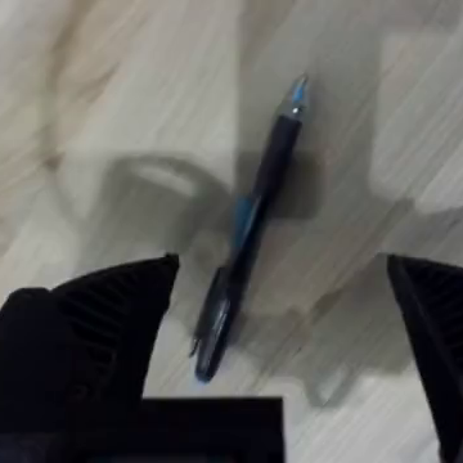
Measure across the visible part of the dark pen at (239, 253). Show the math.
Real size ≈ 14.8 cm
Edge pixels: (196, 376), (302, 76)
Apparent size = √((302 − 196)² + (376 − 76)²) = 318 px
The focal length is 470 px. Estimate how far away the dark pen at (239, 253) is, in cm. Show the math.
Distance from the camera = focal length × real size / apparent size = 470 × 14.8 / 318 = 21.9 cm
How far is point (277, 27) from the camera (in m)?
0.19
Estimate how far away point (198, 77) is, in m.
0.20
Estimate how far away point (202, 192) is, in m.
0.21
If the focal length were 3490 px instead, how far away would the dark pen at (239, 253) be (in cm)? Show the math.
Distance from the camera = focal length × real size / apparent size = 3490 × 14.8 / 318 = 162.4 cm
